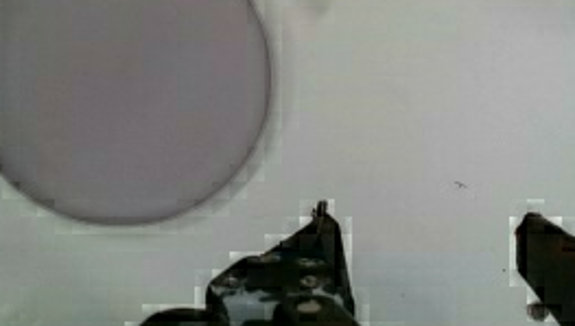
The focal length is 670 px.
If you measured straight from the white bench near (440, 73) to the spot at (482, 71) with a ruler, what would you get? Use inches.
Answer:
The distance is about 1.4 inches.
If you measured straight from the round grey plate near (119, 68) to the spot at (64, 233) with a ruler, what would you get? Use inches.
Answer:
The distance is about 5.6 inches.
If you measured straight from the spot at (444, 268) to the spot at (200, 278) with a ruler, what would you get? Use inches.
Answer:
The distance is about 8.0 inches.
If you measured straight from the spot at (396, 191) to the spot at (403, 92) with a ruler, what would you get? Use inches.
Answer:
The distance is about 3.2 inches.
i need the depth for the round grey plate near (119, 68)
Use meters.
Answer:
About 0.532 meters from the camera.
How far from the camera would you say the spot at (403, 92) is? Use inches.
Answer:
21.7 inches from the camera.
